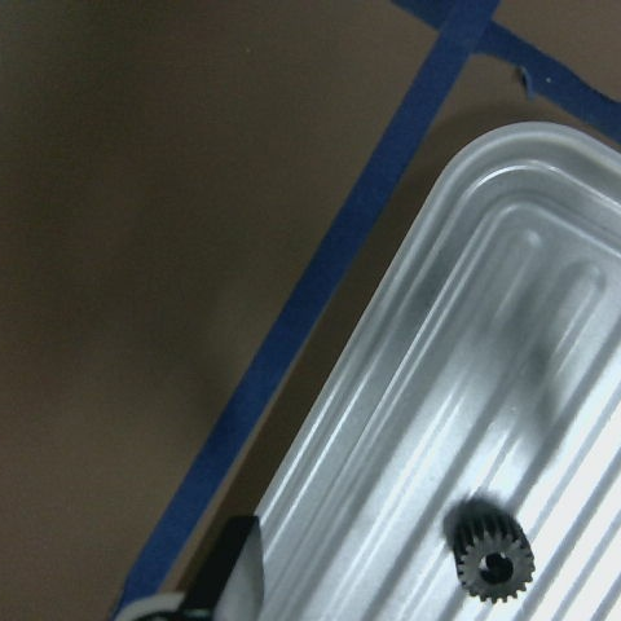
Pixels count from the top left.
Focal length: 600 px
### Depth to the ribbed silvery tray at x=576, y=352, please. (in metres)
0.168 meters

### Which way should you move, and how far in each direction, so you point directly at the ribbed silvery tray, in metres?
Right by 0.038 meters, then up by 0.045 meters

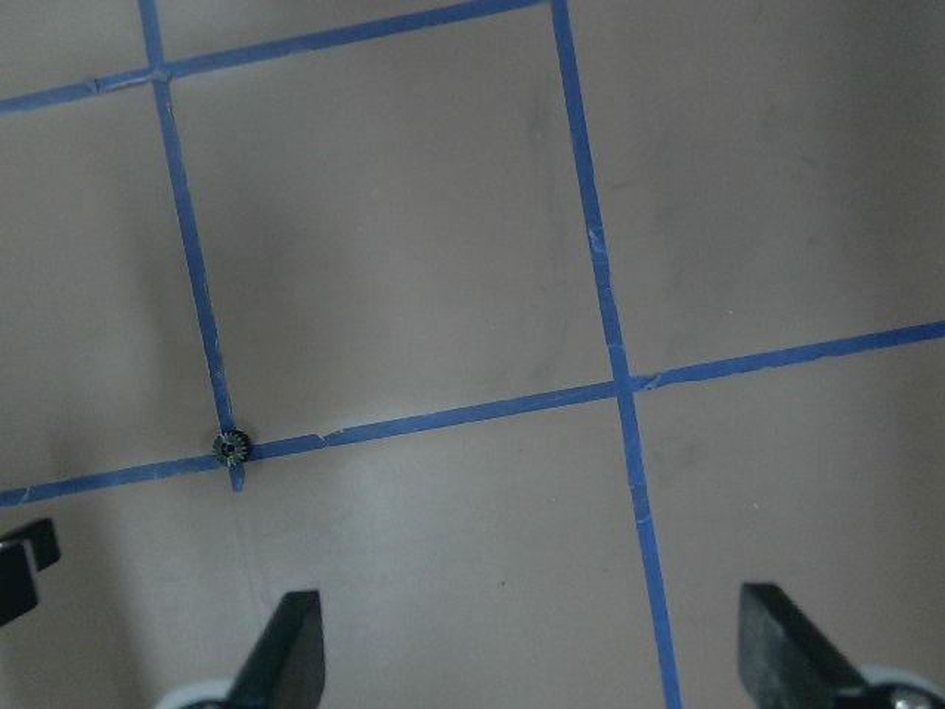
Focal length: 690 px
### Depth to the small black bearing gear, please. (in metres)
0.424 meters

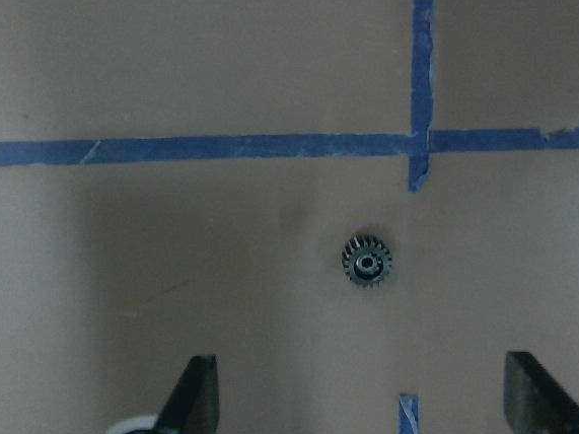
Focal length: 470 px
### Depth to the small black bearing gear, please. (in metres)
0.213 meters

